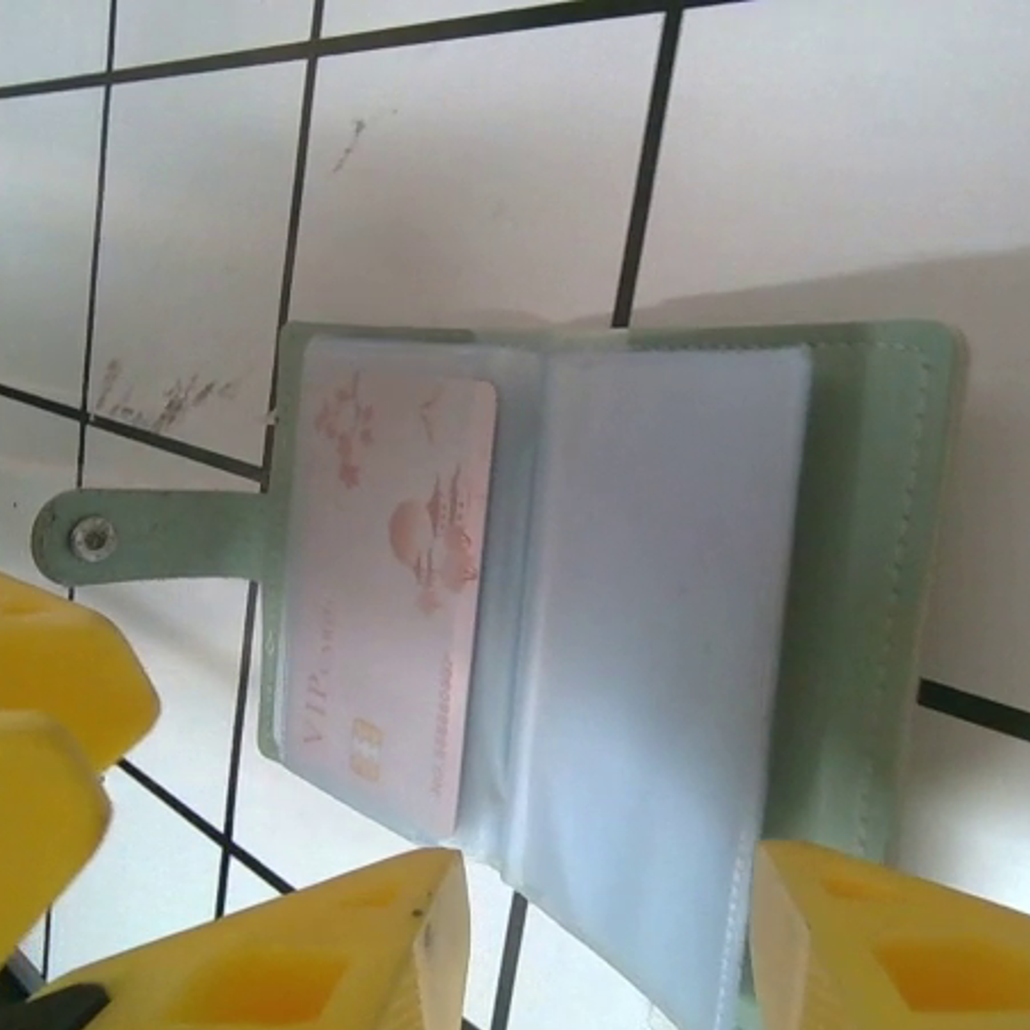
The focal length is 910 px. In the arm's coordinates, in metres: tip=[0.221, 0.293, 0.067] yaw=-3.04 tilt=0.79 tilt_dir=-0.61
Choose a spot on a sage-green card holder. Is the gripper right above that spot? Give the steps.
Sage-green card holder: at (759, 672)
Where the gripper would land: (799, 798)
Gap right in the picture: about -0.001 m
Gap up in the picture: about 0.019 m
Picture right, in the arm's axes = (cos(yaw), sin(yaw)) = (cos(-3.04), sin(-3.04)) = (-0.995, -0.101)
Picture up, in the arm's axes = (-sin(yaw), cos(yaw)) = (0.101, -0.995)
Move = gap right * picture right + gap up * picture up = -0.001 * (-0.995, -0.101) + 0.019 * (0.101, -0.995) = (0.003, -0.019) m
Target = tip + move = (0.221, 0.293) + (0.003, -0.019) = (0.224, 0.274) m
Length of the move = sqrt(0.003^2 + (-0.019)^2) = 0.019 m
Lined up (within 0.02 m)? 0.019 < 0.02, so yes
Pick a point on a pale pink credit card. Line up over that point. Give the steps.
Pale pink credit card: at (393, 446)
Where the gripper would land: (799, 798)
Gap right in the picture: about -0.079 m
Gap up in the picture: about 0.058 m
Picture right, in the arm's axes = (cos(yaw), sin(yaw)) = (cos(-3.04), sin(-3.04)) = (-0.995, -0.101)
Picture up, in the arm's axes = (-sin(yaw), cos(yaw)) = (0.101, -0.995)
Move = gap right * picture right + gap up * picture up = -0.079 * (-0.995, -0.101) + 0.058 * (0.101, -0.995) = (0.084, -0.050) m
Target = tip + move = (0.221, 0.293) + (0.084, -0.050) = (0.305, 0.243) m
Length of the move = sqrt(0.084^2 + (-0.050)^2) = 0.098 m
Already lined up (within 0.02 m)? 0.098 >= 0.02, so no
